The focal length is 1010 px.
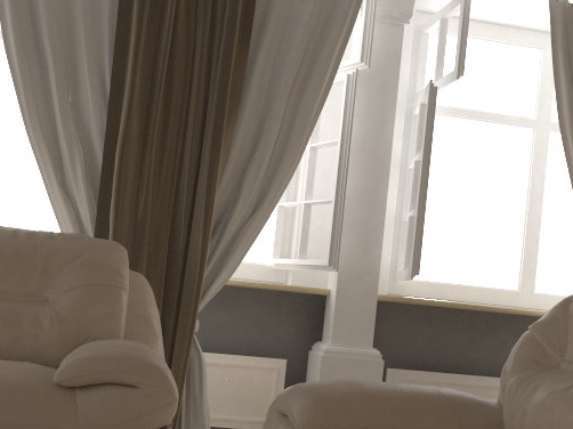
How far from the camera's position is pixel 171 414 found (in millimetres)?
2820

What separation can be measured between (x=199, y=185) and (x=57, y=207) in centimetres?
58

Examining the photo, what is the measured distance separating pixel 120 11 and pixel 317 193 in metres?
1.41

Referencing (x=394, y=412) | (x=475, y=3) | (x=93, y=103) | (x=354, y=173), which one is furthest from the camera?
(x=475, y=3)

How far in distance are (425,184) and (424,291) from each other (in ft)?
2.79

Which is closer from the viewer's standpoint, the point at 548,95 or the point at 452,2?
the point at 452,2

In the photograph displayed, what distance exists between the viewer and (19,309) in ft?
10.8

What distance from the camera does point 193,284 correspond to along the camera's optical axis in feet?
13.5

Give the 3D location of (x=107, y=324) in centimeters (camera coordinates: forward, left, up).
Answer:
(334, 58, -36)

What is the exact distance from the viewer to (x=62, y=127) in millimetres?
4143

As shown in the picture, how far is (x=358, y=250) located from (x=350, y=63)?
861 millimetres

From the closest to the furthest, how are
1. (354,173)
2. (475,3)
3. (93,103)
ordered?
(93,103), (354,173), (475,3)

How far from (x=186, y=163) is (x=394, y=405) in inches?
80.7

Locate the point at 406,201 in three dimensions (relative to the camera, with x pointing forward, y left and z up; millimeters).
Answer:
(5213, -622, 67)

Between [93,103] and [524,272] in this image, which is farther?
[524,272]

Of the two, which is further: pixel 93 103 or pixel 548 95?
pixel 548 95

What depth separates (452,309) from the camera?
516cm

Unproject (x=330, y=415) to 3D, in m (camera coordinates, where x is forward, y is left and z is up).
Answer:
(2.30, -0.10, -0.46)

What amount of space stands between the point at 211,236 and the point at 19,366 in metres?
1.50

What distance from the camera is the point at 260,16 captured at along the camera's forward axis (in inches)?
171

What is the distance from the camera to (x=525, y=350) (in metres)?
2.40

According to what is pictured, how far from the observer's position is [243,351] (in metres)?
4.96

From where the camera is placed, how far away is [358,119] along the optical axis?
475 centimetres
